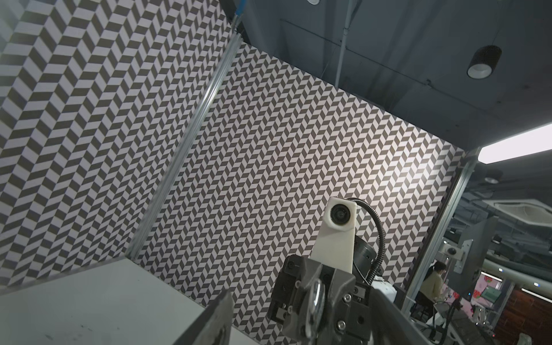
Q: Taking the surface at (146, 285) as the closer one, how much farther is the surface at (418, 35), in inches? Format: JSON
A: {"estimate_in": 54.8}
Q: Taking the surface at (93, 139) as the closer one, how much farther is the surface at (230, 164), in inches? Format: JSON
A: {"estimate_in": 11.0}
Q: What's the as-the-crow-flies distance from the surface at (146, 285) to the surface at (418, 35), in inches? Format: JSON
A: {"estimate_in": 114.4}
